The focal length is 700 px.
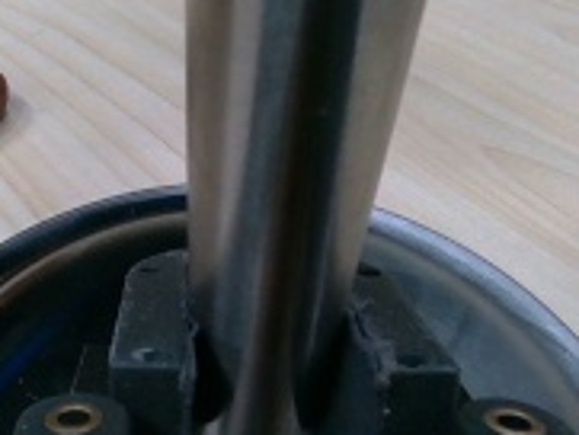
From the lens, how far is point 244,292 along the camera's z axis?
0.068 metres

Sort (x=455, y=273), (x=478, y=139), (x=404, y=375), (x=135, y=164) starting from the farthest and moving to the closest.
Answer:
(x=478, y=139), (x=135, y=164), (x=455, y=273), (x=404, y=375)

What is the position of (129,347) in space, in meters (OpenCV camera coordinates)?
(-0.017, 0.014, 0.072)

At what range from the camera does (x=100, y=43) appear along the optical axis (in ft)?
0.692

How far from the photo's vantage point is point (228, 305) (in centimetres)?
7.0

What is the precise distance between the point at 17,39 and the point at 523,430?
190 mm

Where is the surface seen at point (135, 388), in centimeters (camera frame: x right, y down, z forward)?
(-1.6, 1.7, 6.9)

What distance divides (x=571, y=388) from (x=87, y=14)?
0.176 m

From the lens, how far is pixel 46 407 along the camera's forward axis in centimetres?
6.6

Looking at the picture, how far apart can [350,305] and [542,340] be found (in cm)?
7.1

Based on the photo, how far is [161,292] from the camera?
85 millimetres

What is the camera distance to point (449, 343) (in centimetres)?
14.2

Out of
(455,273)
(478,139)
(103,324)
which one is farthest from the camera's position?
(478,139)

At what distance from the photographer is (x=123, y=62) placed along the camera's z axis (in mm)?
205

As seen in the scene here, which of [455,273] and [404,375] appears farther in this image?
[455,273]

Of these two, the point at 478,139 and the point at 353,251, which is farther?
the point at 478,139

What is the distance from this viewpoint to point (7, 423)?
110 mm

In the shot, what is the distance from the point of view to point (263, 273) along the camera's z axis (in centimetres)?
6.6

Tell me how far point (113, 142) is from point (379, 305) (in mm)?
114

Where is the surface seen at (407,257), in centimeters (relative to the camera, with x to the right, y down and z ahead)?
(2.4, 0.9, 15.3)

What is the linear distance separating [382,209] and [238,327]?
0.103m

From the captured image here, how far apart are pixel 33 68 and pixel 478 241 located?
13.2 centimetres

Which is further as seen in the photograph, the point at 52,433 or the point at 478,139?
the point at 478,139
